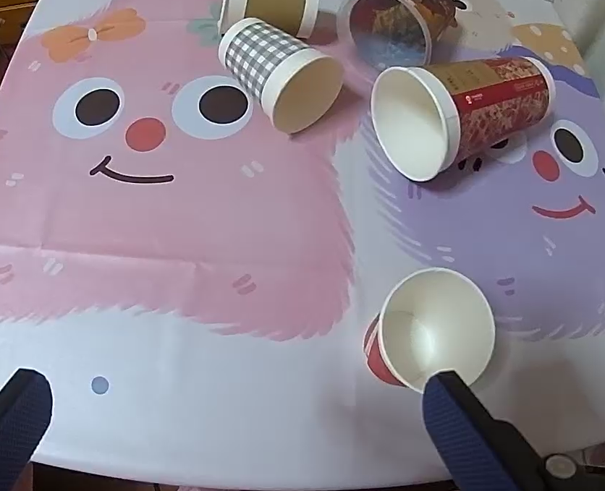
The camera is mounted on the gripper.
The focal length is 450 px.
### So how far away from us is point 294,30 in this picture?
Roughly 377 millimeters from the viewpoint.

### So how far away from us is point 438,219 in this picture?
Roughly 353 millimeters from the viewpoint.

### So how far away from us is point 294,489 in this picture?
Roughly 272 millimeters from the viewpoint.

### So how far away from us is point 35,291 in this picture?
Roughly 292 millimeters from the viewpoint.

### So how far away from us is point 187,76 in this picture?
Roughly 375 millimeters from the viewpoint.

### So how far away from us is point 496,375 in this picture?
Roughly 314 millimeters from the viewpoint.

